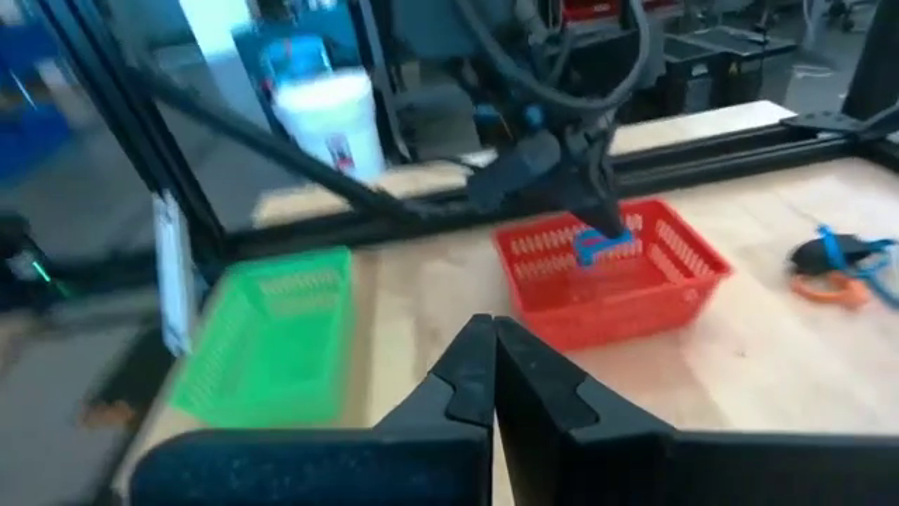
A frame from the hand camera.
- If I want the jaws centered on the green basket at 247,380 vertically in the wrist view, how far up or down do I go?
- 17.4 cm down.
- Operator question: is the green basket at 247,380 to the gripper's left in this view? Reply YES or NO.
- YES.
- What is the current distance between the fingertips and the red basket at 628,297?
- Approximately 23.2 cm.
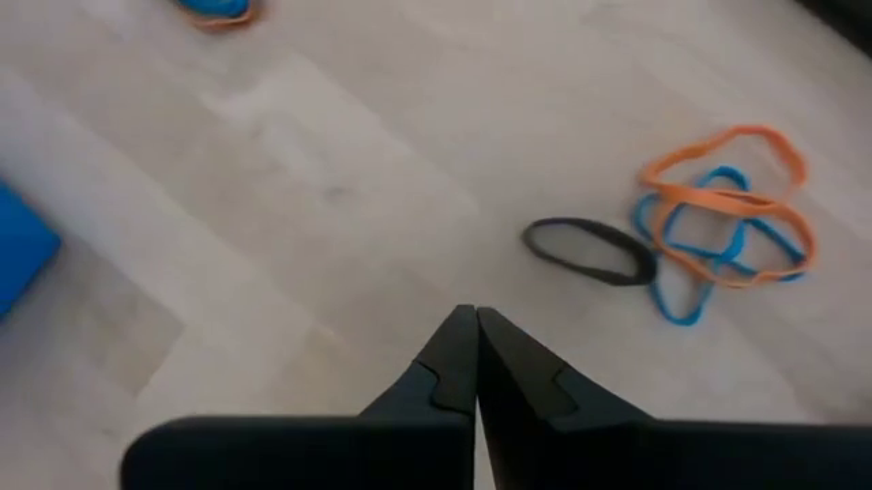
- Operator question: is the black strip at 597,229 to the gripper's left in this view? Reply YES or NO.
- NO.
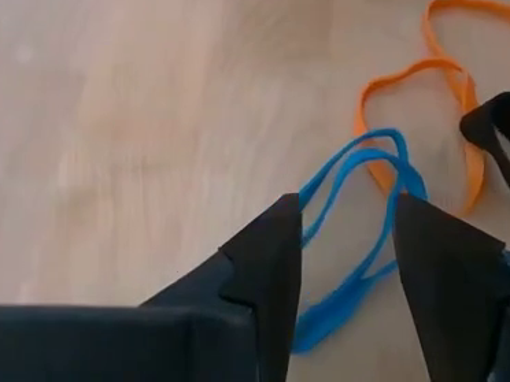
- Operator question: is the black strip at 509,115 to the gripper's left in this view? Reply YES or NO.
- NO.
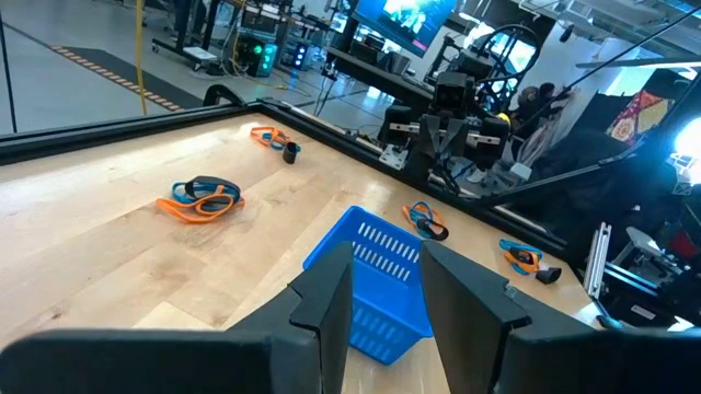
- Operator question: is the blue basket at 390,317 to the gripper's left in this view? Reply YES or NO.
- NO.
